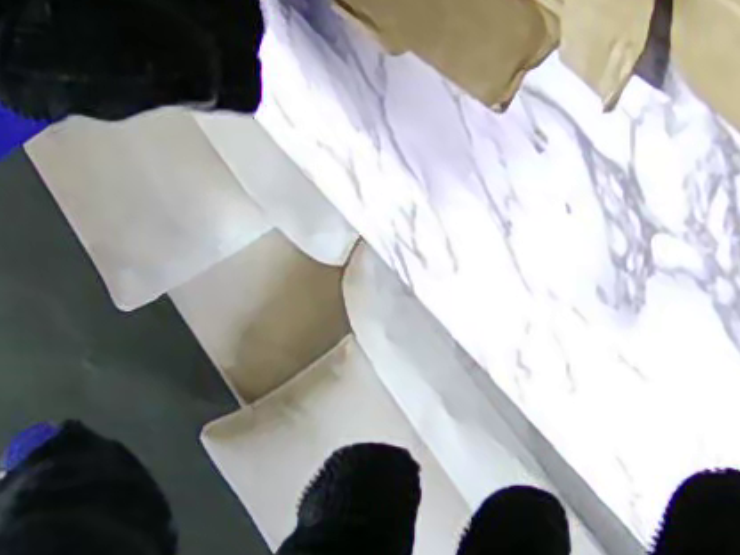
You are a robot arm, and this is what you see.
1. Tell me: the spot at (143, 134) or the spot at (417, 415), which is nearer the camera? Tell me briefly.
The closer one is the spot at (417, 415).
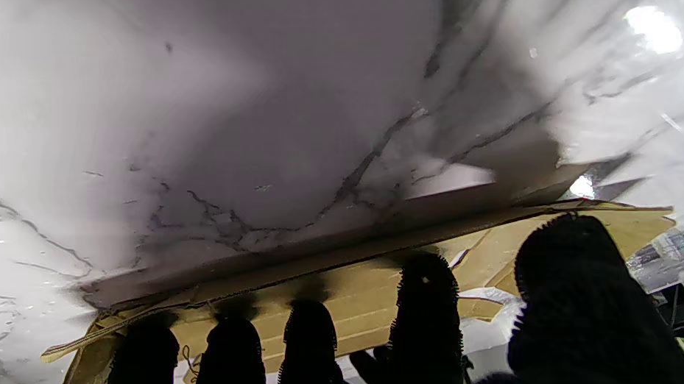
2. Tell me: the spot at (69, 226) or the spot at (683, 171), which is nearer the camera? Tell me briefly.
The closer one is the spot at (69, 226).
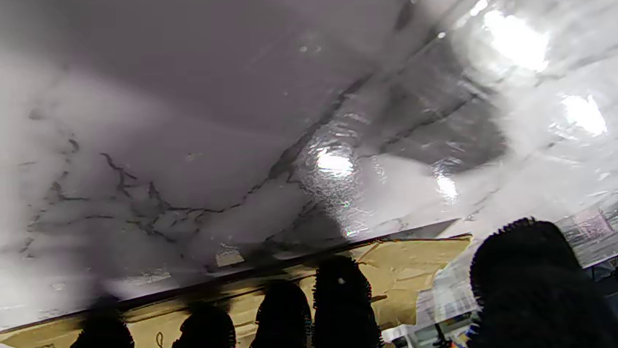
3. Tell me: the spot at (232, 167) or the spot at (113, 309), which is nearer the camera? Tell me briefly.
The closer one is the spot at (232, 167).
